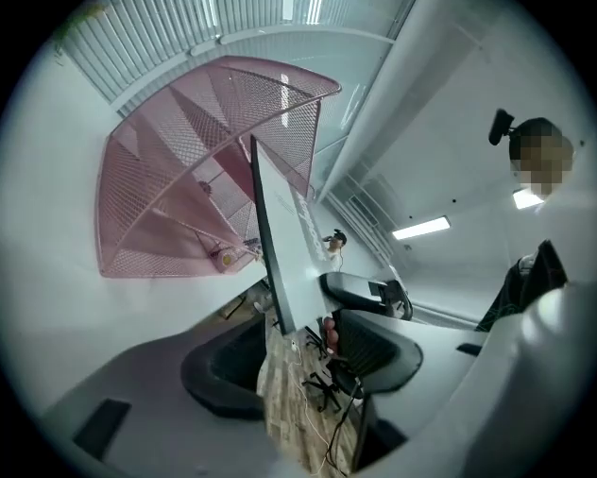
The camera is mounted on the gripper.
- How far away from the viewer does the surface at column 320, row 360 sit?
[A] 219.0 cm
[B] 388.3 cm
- [A]
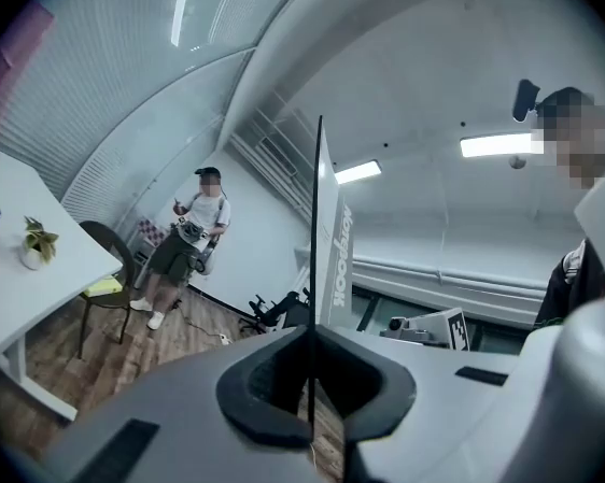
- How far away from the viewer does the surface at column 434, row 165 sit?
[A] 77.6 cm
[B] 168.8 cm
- [B]
